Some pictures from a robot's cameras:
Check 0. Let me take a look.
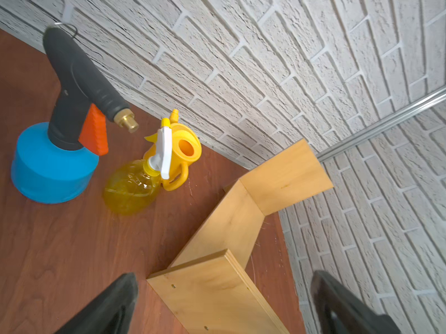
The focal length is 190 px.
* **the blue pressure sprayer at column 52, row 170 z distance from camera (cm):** 25.2
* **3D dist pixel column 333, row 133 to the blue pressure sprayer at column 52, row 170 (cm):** 84.8
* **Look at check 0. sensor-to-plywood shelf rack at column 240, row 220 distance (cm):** 52.1
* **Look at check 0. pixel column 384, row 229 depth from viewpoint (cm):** 60.7
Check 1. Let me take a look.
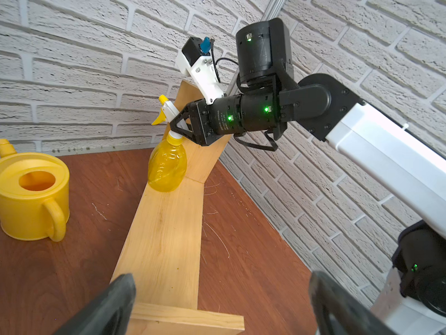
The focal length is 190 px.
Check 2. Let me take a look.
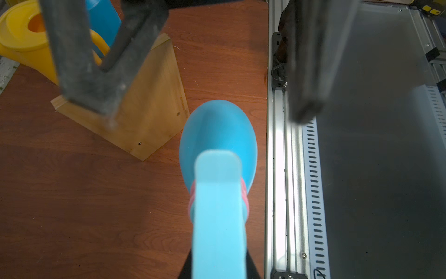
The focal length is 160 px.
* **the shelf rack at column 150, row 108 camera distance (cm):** 25.9
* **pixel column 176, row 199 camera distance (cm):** 34.8
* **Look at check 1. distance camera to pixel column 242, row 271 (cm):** 49.8
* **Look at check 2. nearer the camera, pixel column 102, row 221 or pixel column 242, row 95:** pixel column 102, row 221
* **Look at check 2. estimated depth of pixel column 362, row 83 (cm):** 45.7
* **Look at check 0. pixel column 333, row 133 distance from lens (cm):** 75.1
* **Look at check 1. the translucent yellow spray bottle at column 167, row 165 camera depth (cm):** 42.1
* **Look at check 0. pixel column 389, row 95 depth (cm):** 62.2
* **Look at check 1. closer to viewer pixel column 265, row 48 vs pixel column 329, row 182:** pixel column 265, row 48
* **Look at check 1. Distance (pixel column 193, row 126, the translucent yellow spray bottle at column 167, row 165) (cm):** 14.0
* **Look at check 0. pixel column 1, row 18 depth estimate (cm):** 40.6
